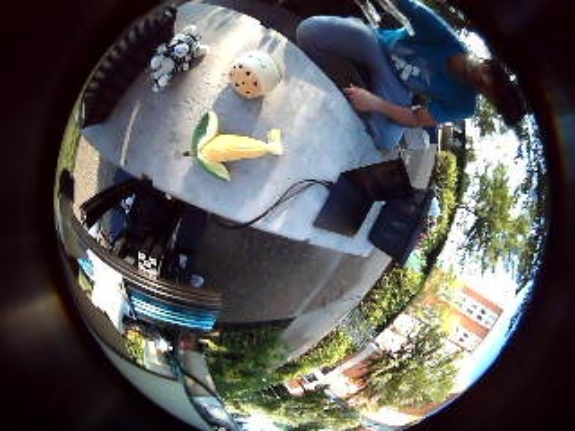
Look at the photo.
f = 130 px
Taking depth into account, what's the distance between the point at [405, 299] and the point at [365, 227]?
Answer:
421.4 centimetres
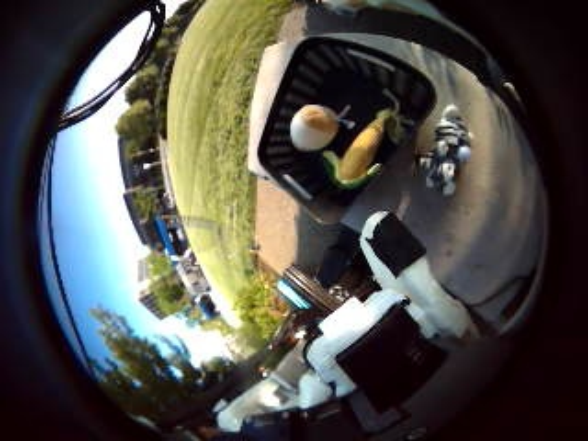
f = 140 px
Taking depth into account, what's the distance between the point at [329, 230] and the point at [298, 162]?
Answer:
80.3 centimetres
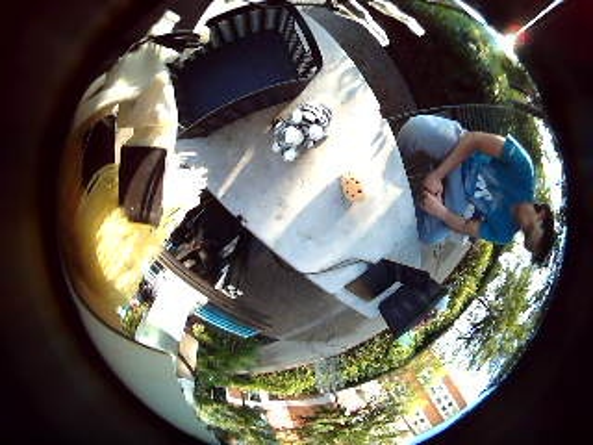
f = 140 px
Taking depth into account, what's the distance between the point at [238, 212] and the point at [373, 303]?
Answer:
106.3 centimetres
